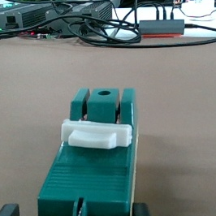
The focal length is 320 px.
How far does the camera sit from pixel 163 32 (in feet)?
2.133

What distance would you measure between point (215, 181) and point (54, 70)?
305 millimetres

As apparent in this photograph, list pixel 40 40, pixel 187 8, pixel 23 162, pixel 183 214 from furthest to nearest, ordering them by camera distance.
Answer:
pixel 187 8 > pixel 40 40 > pixel 23 162 > pixel 183 214

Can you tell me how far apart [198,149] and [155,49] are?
0.333 m

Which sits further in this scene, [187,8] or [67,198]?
[187,8]

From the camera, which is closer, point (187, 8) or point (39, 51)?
point (39, 51)

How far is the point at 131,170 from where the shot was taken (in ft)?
0.544

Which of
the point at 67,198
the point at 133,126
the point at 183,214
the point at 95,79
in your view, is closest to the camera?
the point at 67,198

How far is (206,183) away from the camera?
0.640 ft

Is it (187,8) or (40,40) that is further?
(187,8)

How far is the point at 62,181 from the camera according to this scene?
155 millimetres

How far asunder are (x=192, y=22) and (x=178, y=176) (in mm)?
712

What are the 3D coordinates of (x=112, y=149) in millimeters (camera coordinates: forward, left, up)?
(179, -2, -24)

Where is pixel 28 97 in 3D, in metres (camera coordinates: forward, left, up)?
(0.353, 0.090, 0.011)

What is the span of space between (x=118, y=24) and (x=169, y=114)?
0.420 meters

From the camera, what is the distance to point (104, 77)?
1.340ft

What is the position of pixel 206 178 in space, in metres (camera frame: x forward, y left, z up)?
(0.200, -0.062, -0.045)

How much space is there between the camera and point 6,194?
19.3 centimetres

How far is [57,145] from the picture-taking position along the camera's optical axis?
9.79 inches

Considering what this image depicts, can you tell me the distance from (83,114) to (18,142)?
0.080m

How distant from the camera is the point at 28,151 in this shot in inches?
9.53

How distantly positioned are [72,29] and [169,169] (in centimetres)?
50.4

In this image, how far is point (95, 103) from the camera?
0.659ft
